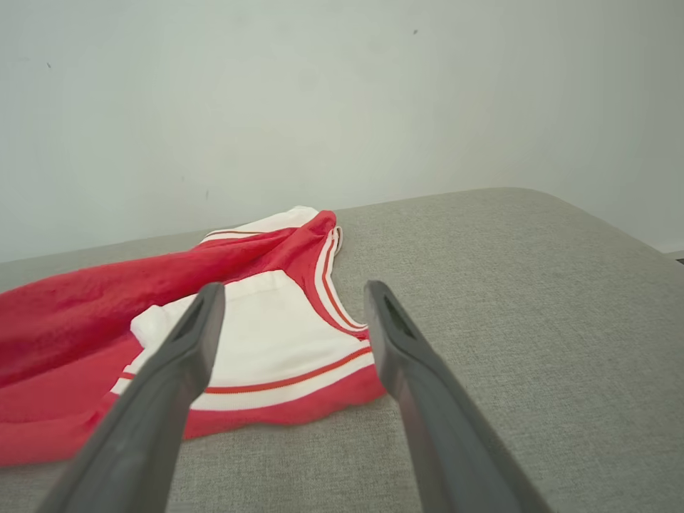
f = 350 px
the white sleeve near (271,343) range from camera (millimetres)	232
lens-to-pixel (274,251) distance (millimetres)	340
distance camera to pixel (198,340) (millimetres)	82
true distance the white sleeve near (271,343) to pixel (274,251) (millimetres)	127
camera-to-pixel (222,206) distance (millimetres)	636
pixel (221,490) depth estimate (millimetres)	163
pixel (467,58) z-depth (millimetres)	584
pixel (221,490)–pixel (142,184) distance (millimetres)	585
